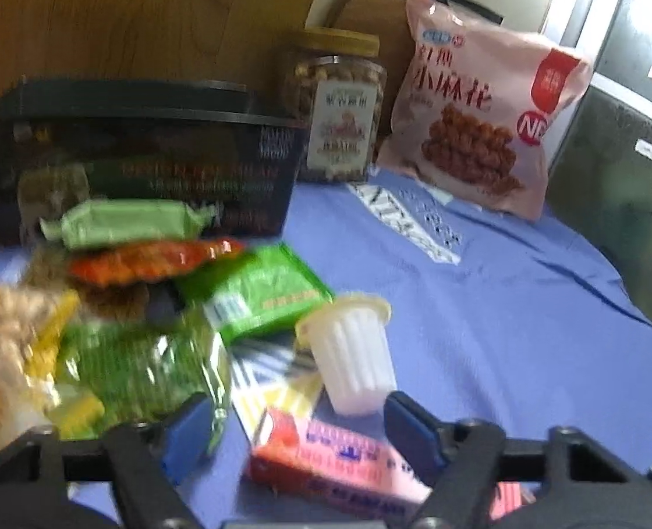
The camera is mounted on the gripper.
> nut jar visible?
Yes.
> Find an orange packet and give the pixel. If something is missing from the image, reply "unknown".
(155, 261)
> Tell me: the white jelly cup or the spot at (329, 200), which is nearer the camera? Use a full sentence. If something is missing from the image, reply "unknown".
Of the two, the white jelly cup and the spot at (329, 200), the one nearest the camera is the white jelly cup.
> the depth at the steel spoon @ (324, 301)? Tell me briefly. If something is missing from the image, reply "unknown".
unknown
